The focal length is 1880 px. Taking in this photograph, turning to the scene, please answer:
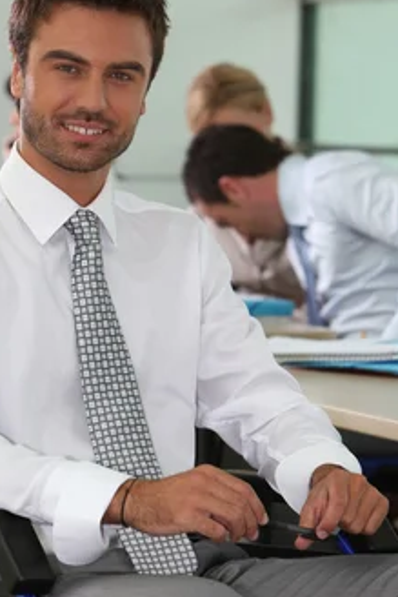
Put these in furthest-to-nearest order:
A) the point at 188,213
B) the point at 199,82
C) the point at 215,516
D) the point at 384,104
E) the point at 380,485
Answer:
the point at 384,104 > the point at 199,82 > the point at 380,485 > the point at 188,213 > the point at 215,516

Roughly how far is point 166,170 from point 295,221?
3.33m

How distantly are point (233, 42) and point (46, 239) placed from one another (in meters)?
5.56

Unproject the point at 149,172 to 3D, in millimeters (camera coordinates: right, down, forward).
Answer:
(-193, -496, 7396)

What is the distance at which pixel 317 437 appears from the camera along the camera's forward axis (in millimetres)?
2077

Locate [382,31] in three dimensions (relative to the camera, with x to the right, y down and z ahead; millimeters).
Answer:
(670, -971, 6877)

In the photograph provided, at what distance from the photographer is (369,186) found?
3.84 metres

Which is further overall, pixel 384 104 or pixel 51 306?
pixel 384 104

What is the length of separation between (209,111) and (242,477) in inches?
132

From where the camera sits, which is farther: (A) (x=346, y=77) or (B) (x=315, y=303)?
(A) (x=346, y=77)

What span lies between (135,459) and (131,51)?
46cm

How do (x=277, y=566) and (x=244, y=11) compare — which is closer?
(x=277, y=566)

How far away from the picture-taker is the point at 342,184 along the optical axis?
3872 millimetres

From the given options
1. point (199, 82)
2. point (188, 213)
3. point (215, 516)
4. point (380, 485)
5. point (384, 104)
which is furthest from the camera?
point (384, 104)

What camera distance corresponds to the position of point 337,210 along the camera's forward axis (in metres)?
3.91

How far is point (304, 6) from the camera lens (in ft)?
24.6

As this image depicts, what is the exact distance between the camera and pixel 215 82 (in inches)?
216

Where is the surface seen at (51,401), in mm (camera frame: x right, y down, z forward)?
(-158, 110, 2015)

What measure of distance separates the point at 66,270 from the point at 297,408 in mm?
307

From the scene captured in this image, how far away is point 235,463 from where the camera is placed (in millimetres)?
3447

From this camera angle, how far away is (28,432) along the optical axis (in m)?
2.00

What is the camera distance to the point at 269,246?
4584 mm

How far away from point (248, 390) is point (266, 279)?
244 centimetres
